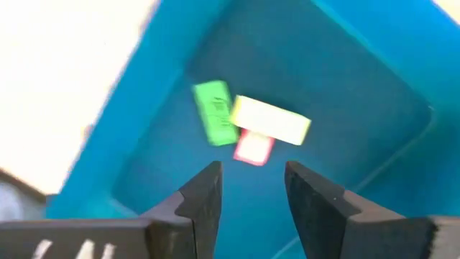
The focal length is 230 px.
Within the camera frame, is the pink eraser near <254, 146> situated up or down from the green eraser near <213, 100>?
down
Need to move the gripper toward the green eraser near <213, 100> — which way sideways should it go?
left
